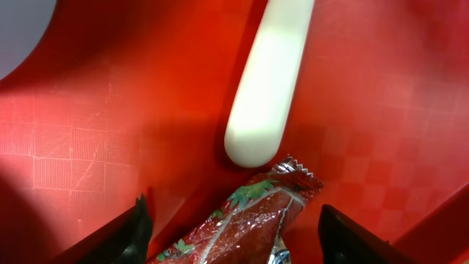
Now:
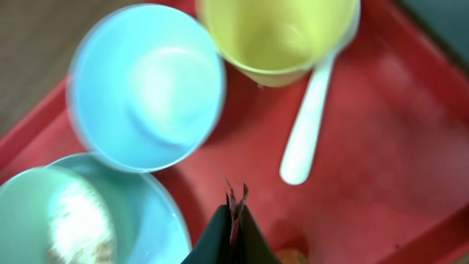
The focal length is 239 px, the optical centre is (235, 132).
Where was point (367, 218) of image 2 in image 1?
[352, 210]
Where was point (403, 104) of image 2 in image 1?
[428, 21]
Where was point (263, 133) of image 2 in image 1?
[180, 64]
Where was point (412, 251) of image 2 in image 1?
[407, 250]
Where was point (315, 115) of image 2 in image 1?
[292, 26]
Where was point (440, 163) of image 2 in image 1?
[457, 123]
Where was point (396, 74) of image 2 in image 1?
out of view
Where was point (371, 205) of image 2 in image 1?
[360, 191]
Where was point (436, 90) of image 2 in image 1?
out of view
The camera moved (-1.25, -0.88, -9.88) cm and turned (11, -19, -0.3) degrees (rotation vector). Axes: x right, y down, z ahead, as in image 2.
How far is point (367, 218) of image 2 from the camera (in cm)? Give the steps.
Same point in image 1: (352, 210)
Lens distortion: small
Corrected for the turn = (352, 210) rotated by (-11, 19, 0.3) degrees = (496, 299)
Parallax in x = 496 - 367 = 129 px
Pixels from centre = 496 - 235 = 261 px
Depth = (focal length * move right - pixels from centre * move ahead) / parallax = (239 * (-1.25) - 261 * (-9.88)) / 129 = (-298.75 - (-2578.68)) / 129 = 2279.93 / 129 = 17.7 cm
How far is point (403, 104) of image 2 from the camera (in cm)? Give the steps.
Same point in image 1: (428, 21)
Lens distortion: small
Corrected for the turn = (428, 21) rotated by (-11, 19, 0.3) degrees = (586, 40)
Parallax in x = 586 - 403 = 183 px
Pixels from centre = 586 - 235 = 351 px
Depth = (focal length * move right - pixels from centre * move ahead) / parallax = (239 * (-1.25) - 351 * (-9.88)) / 183 = (-298.75 - (-3467.88)) / 183 = 3169.13 / 183 = 17.3 cm
